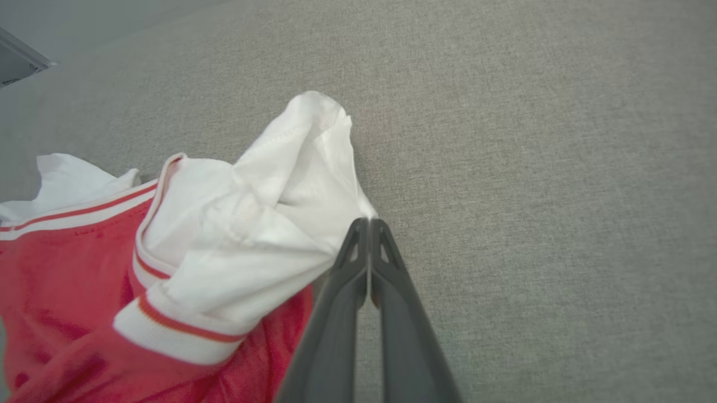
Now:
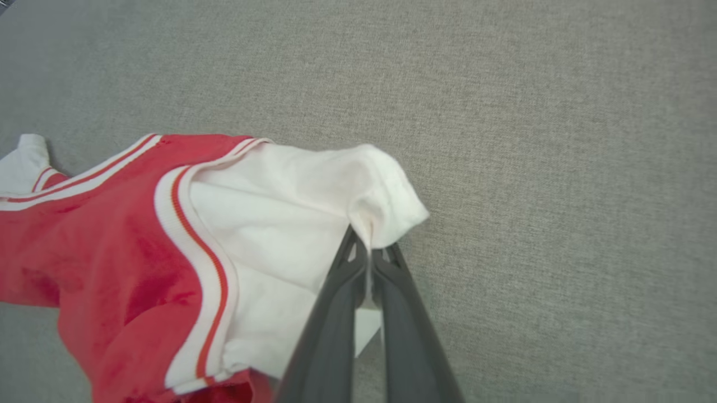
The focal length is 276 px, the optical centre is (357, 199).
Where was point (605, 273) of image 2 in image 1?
[430, 174]
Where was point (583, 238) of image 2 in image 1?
[408, 153]
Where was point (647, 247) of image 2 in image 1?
[457, 144]
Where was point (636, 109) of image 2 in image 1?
[428, 55]
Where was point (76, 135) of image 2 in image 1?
out of view
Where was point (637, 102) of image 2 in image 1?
[429, 50]
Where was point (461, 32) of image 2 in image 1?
[297, 43]
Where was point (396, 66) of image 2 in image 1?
[252, 78]
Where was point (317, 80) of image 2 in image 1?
[192, 106]
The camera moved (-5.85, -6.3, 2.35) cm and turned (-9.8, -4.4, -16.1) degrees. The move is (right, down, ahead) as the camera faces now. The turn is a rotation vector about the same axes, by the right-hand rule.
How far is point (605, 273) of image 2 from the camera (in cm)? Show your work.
Same point in image 1: (430, 174)
Lens distortion: small
Corrected for the turn = (430, 174) rotated by (9.8, 4.4, 16.1) degrees = (466, 150)
Parallax in x = 466 − 605 = -139 px
Pixels from centre = 466 − 357 = 109 px
Depth = (focal length × move right − pixels from centre × move ahead) ÷ parallax = (276 × (-5.85) − 109 × 2.35) ÷ (-139) = (-1614.6 − 256.15) ÷ (-139) = -1870.75 ÷ (-139) = 13.5 cm
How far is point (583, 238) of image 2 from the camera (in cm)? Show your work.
Same point in image 1: (408, 153)
Lens distortion: small
Corrected for the turn = (408, 153) rotated by (9.8, 4.4, 16.1) degrees = (451, 122)
Parallax in x = 451 − 583 = -132 px
Pixels from centre = 451 − 357 = 94 px
Depth = (focal length × move right − pixels from centre × move ahead) ÷ parallax = (276 × (-5.85) − 94 × 2.35) ÷ (-132) = (-1614.6 − 220.9) ÷ (-132) = -1835.5 ÷ (-132) = 13.9 cm
